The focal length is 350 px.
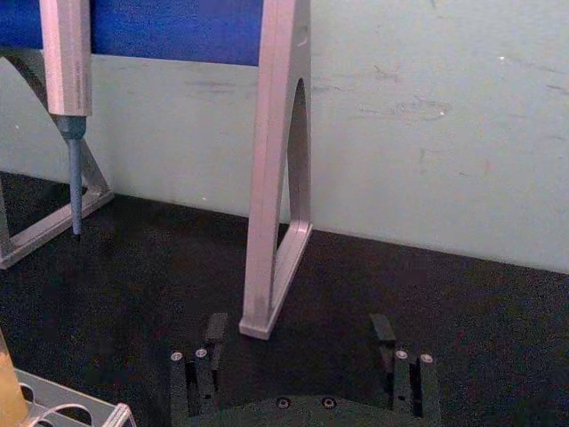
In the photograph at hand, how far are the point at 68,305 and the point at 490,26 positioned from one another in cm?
44.4

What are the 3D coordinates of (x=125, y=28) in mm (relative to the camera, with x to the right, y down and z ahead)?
(-114, -135, 252)

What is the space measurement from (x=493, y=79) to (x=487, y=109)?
2.6cm

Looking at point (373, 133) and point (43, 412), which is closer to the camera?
point (43, 412)

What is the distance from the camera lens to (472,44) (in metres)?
0.300

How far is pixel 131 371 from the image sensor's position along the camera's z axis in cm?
26.4

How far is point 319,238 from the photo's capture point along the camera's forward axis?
0.410m

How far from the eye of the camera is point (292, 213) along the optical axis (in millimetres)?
399

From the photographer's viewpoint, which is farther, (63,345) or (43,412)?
(63,345)

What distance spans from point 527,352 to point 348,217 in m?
0.208

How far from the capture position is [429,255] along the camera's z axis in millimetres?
388

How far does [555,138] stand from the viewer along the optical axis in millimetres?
317

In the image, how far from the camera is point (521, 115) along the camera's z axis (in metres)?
0.315

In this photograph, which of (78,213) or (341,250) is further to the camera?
(341,250)

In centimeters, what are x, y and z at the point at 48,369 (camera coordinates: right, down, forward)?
(-17.9, 11.9, 26.5)

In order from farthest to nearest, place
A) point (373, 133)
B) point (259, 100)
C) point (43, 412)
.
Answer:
point (373, 133)
point (259, 100)
point (43, 412)

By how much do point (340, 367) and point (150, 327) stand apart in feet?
0.530

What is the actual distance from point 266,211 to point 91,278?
0.212 meters

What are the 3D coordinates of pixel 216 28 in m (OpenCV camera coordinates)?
(-0.044, -0.125, 0.234)

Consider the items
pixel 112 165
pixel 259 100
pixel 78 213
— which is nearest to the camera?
pixel 259 100

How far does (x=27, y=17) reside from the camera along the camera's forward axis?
27.5 cm

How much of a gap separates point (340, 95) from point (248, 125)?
11.1 centimetres

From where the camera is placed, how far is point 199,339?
0.289m
